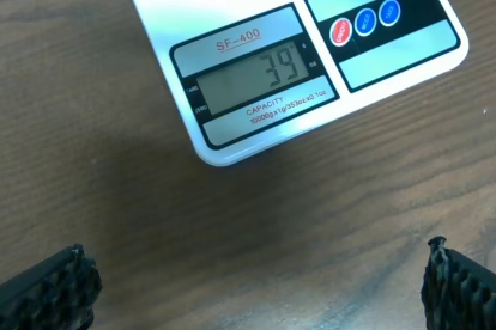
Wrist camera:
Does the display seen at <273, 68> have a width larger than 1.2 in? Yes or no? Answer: no
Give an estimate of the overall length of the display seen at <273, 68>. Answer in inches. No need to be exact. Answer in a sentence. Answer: It's 2 in long.
